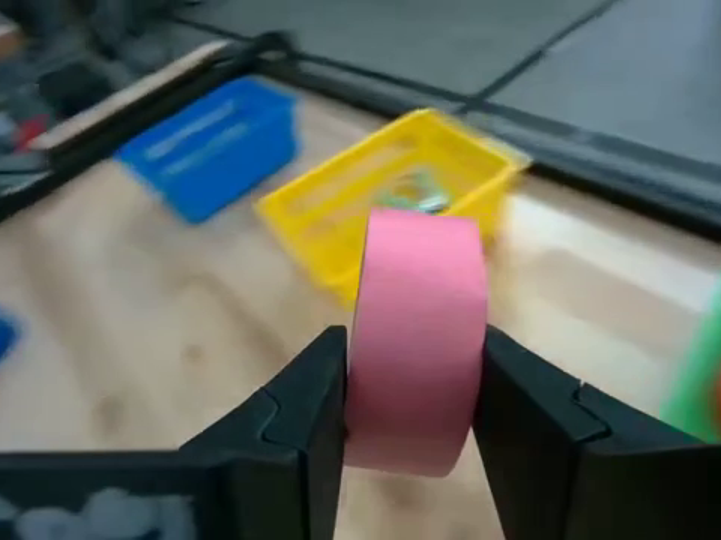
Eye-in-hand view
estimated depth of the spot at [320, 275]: 12.4 in
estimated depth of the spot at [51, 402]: 13.9 in
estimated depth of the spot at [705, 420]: 8.9 in
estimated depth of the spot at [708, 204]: 11.8 in
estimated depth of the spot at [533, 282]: 12.4 in
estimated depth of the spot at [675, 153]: 63.2 in
